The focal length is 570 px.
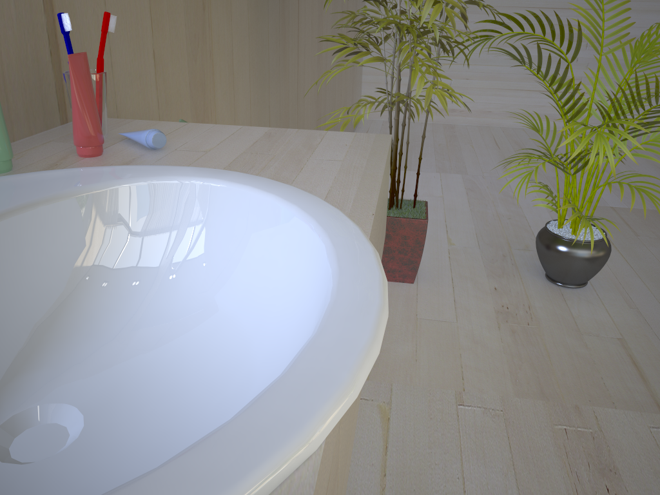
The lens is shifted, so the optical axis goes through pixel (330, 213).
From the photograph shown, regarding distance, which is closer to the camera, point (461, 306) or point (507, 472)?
point (507, 472)

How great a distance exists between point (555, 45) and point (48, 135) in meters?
1.62

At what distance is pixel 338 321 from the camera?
1.21ft

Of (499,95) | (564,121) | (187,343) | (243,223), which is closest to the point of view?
(187,343)

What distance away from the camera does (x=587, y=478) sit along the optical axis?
1.26m

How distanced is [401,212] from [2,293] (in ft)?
5.29

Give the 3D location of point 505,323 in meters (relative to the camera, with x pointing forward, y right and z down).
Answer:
(1.86, 0.57, 0.36)

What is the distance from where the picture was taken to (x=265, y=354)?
50 centimetres

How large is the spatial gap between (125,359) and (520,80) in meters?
5.90

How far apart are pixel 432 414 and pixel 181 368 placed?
3.43ft

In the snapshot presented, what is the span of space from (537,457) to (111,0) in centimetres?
132

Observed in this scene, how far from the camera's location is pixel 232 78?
1.77 m

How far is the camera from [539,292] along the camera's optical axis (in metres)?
2.06

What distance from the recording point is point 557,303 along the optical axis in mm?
1993

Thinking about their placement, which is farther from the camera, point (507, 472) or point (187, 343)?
point (507, 472)

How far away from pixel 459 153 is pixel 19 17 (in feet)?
14.5

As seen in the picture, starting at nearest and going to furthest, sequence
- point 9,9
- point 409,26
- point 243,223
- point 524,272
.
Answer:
point 243,223
point 9,9
point 409,26
point 524,272

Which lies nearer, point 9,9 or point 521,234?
point 9,9

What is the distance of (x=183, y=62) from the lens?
1.39 meters

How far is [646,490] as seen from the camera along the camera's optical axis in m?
1.23

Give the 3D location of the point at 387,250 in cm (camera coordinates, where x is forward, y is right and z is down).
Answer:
(205, 20, 13)

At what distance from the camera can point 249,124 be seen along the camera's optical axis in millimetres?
2002

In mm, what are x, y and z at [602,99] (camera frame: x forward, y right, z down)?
(1987, 951, -396)
